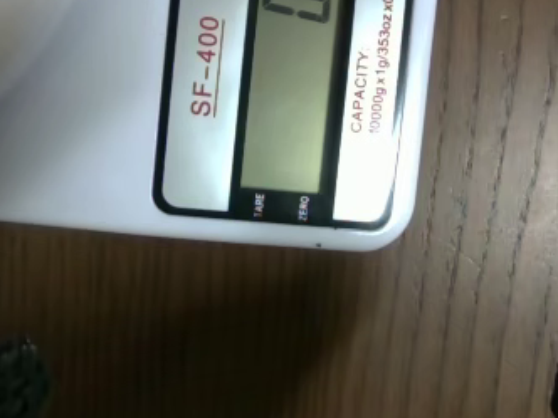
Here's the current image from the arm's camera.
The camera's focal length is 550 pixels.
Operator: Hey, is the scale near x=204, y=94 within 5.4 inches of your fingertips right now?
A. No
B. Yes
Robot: B. Yes
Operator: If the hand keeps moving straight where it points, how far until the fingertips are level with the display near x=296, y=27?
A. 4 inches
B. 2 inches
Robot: B. 2 inches
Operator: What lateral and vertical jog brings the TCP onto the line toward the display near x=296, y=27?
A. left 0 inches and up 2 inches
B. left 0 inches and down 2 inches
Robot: A. left 0 inches and up 2 inches
